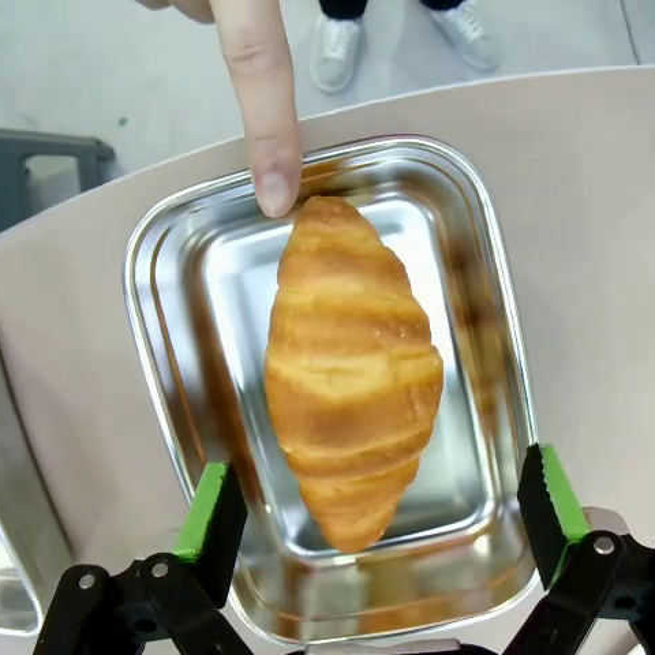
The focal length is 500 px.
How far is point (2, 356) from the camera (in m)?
0.229
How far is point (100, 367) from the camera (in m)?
0.227
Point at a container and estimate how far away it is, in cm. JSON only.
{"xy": [158, 343], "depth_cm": 17.4}
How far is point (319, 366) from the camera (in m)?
0.172
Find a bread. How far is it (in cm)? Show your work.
Pixel: (352, 370)
Opposite edges: (265, 374), (442, 374)
Size in the image = 442 - 265 = 177 px
Actual size ≈ 6.6 cm
Distance from the camera = focal length × actual size / size in the image = 500 × 6.6 / 177 = 18.6 cm
